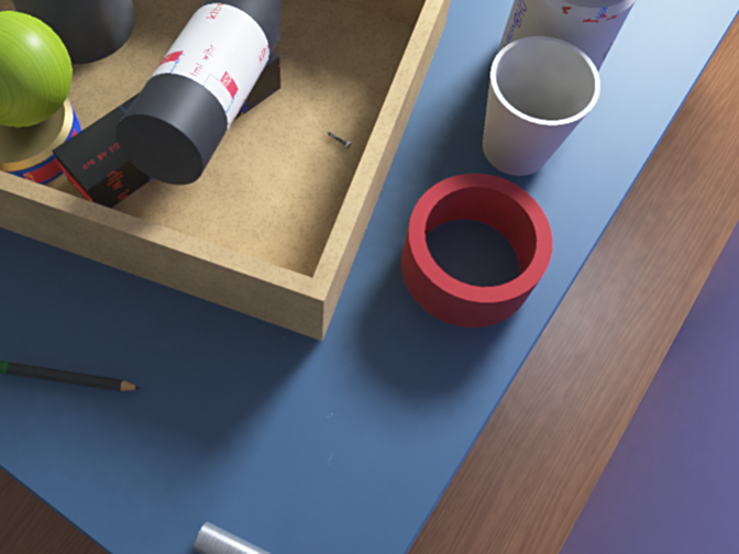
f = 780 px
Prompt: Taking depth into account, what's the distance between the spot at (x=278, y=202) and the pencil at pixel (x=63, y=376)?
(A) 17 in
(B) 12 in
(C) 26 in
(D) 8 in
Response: (D) 8 in

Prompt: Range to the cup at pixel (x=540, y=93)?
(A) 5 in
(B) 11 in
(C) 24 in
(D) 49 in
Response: (C) 24 in

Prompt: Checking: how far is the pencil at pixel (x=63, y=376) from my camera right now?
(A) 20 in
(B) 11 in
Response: (A) 20 in

